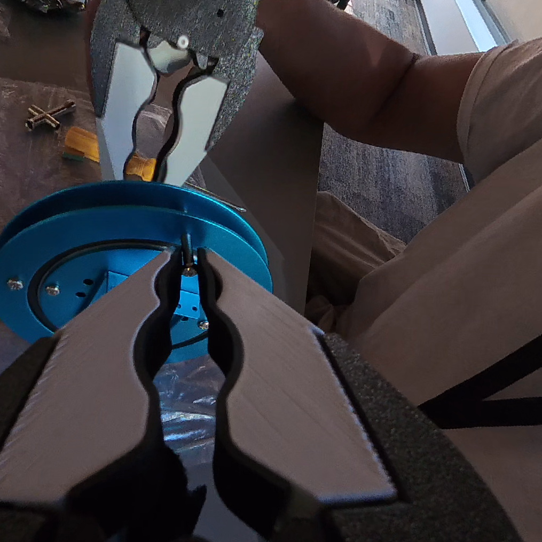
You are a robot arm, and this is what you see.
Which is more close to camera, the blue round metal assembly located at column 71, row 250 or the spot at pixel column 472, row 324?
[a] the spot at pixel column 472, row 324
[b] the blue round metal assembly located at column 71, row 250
b
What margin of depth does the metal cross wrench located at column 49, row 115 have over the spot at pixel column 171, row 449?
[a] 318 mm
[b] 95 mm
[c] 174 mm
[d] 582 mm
b
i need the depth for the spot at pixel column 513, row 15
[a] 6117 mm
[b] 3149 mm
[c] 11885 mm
b
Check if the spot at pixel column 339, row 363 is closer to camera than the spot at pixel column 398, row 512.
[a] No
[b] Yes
a
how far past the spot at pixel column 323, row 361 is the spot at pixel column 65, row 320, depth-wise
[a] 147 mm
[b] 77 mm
b
